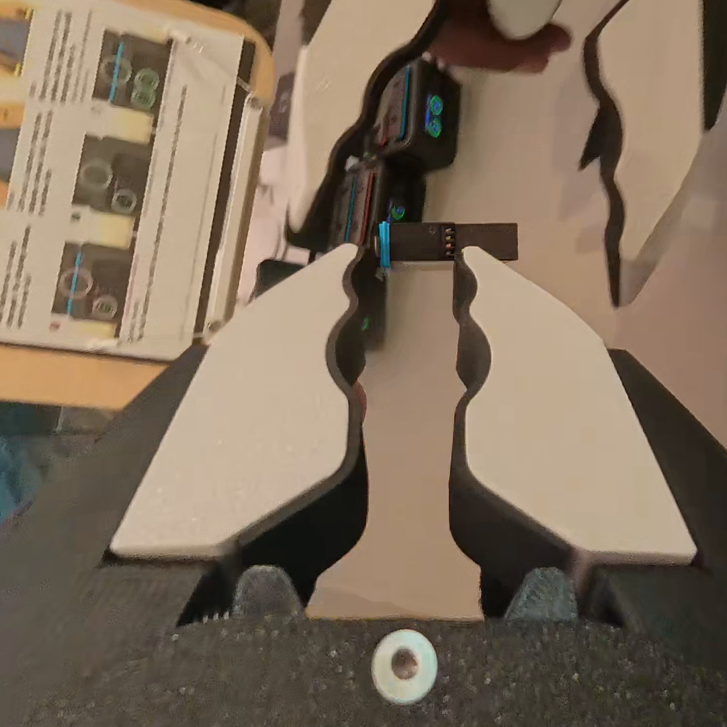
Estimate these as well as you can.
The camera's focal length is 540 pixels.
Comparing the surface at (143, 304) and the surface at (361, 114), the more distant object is the surface at (143, 304).
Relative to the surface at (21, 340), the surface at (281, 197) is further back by 15 cm.
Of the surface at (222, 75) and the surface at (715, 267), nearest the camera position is the surface at (715, 267).
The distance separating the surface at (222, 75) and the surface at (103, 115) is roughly 10 cm.
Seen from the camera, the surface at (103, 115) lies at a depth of 43 cm.
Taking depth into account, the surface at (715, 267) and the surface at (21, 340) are 48 cm apart.
